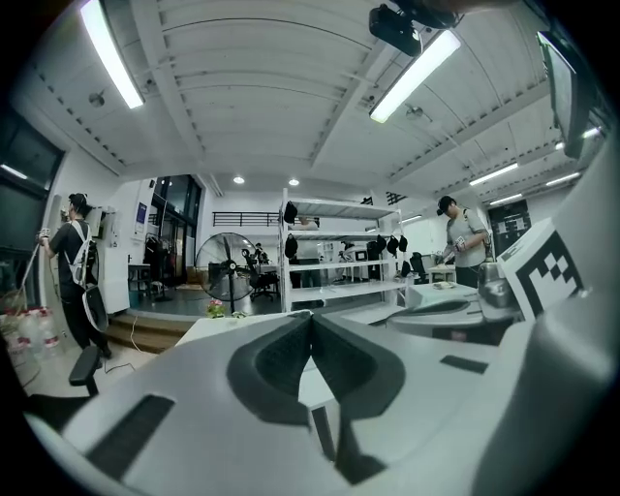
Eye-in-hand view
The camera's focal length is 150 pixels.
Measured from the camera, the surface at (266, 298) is 2.98 meters away.
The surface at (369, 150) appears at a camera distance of 2.19 meters.
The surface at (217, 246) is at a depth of 1.45 meters.
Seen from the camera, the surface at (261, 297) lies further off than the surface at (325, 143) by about 1.21 meters.
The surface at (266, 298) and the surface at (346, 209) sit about 2.40 meters from each other.
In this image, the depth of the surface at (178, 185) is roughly 3.99 meters.
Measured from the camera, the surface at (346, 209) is 2.18 meters away.
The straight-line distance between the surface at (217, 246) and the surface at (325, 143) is 1.96 meters.
